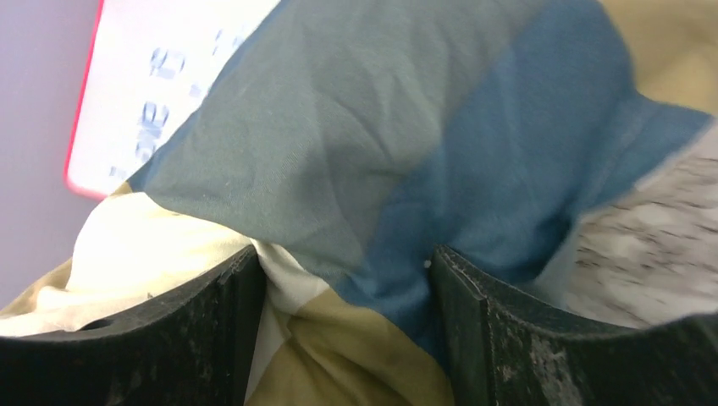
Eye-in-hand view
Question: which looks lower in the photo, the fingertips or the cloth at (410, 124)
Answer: the fingertips

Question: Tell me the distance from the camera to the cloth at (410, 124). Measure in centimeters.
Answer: 14.8

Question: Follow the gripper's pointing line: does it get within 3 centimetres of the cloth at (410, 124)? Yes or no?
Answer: no

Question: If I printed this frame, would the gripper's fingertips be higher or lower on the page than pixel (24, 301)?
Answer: higher

